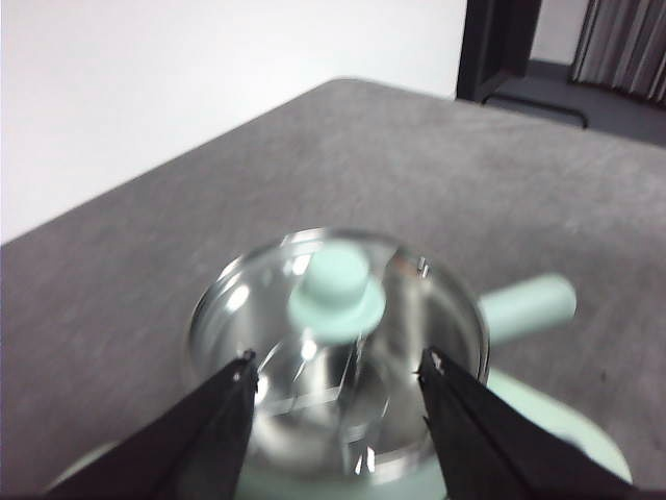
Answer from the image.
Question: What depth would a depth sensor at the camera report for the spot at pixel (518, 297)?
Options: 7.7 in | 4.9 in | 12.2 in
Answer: 12.2 in

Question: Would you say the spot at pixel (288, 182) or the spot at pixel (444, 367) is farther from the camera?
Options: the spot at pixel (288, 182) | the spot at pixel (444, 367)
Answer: the spot at pixel (288, 182)

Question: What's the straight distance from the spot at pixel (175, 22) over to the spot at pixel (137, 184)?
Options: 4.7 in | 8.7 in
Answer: 8.7 in

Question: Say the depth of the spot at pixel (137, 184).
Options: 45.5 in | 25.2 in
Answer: 25.2 in

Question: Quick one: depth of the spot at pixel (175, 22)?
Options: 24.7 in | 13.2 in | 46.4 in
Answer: 24.7 in

